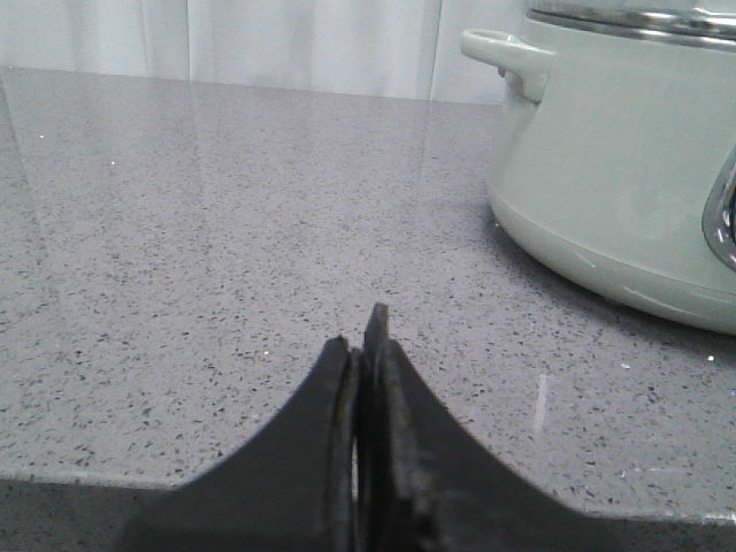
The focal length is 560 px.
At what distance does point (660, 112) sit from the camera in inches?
9.34

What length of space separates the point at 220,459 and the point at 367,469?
0.339 ft

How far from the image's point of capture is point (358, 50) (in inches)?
29.42

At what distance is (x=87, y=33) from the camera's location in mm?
742

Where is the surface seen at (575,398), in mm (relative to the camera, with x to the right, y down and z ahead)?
(84, 60, 231)

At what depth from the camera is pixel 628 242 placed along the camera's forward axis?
0.26 metres

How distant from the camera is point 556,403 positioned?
8.96 inches

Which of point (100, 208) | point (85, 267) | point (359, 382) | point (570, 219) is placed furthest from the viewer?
point (100, 208)

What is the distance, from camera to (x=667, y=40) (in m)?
0.23

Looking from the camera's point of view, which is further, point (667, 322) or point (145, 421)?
point (667, 322)

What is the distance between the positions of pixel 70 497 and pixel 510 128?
265 millimetres

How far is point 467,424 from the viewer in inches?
8.38

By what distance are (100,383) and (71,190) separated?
0.729 ft

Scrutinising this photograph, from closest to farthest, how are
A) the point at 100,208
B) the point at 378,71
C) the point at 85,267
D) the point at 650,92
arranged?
the point at 650,92, the point at 85,267, the point at 100,208, the point at 378,71

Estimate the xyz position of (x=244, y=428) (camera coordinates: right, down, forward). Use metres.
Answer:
(-0.045, 0.064, 0.204)

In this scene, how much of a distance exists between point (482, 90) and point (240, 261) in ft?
1.78

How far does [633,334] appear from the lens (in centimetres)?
27.7

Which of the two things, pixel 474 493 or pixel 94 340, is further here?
pixel 94 340

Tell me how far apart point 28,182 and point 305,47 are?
1.442 feet

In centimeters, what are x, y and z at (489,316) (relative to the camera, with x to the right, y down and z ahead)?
(6.0, 3.3, 28.3)

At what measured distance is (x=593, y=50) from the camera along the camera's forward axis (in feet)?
0.83

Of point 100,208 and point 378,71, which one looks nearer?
point 100,208

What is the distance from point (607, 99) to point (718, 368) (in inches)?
5.16
